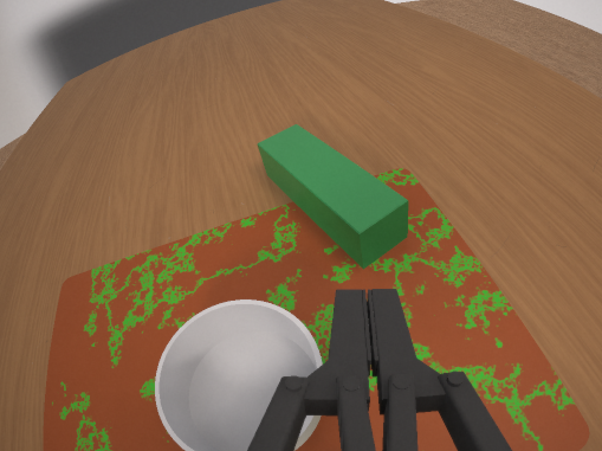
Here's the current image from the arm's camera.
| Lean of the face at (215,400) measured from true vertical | 90° |
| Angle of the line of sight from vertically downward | 44° |
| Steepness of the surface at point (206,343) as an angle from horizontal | 79° |
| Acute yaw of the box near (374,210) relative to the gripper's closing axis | 53° |
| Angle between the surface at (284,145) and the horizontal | 0° |
